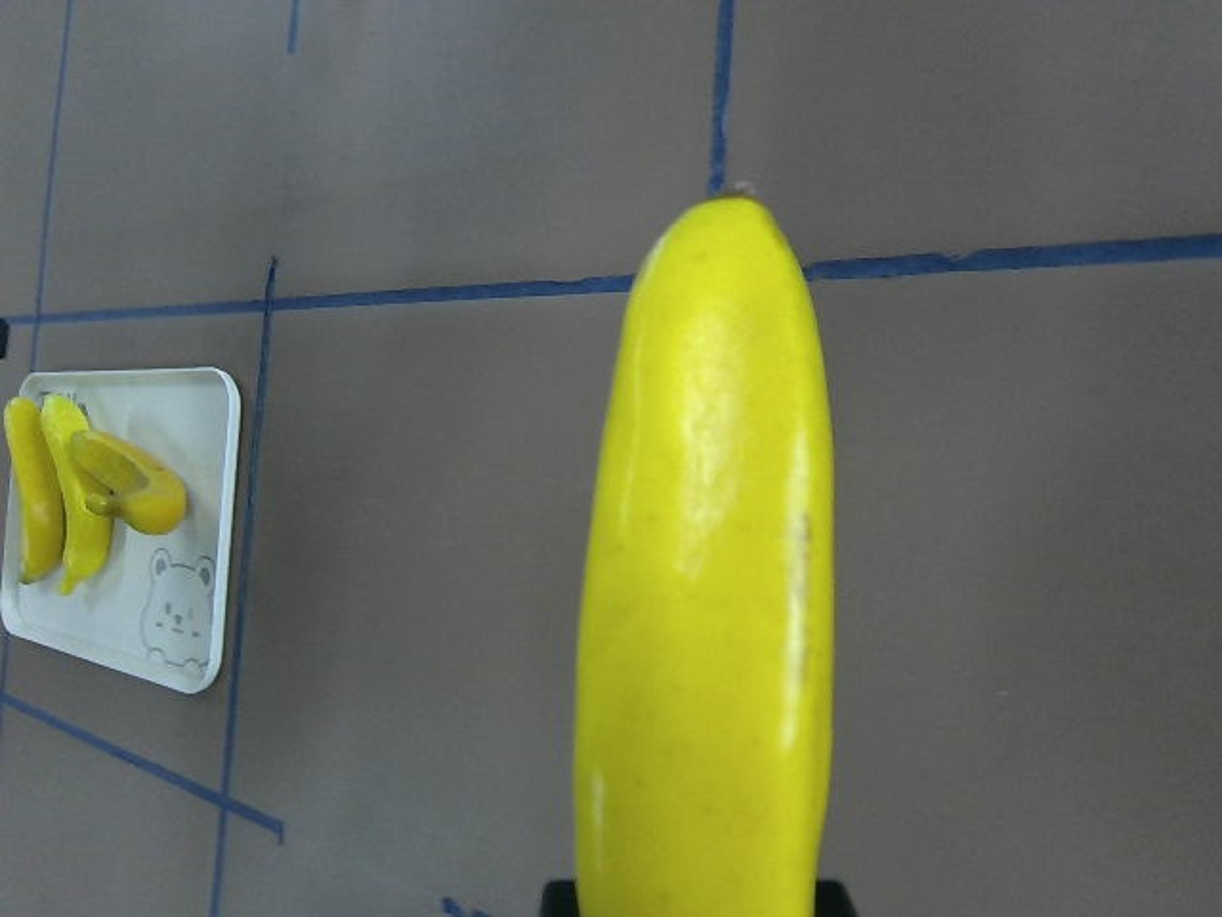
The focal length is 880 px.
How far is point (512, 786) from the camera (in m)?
0.545
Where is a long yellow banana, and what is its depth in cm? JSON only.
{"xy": [701, 759], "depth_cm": 12.5}
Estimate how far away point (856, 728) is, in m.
0.432
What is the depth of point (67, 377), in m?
0.887
